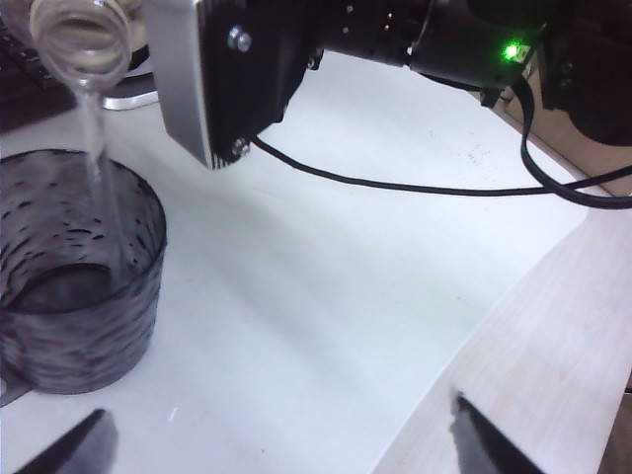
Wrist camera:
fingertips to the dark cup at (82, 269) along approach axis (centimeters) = 15.4
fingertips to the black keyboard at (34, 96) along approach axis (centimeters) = 23.7
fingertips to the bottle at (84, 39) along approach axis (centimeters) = 8.8
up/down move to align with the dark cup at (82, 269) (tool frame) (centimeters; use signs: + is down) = 6.3
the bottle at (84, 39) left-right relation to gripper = left
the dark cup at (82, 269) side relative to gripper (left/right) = left
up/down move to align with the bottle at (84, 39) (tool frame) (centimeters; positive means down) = -6.5
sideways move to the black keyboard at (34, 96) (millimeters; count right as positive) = -184
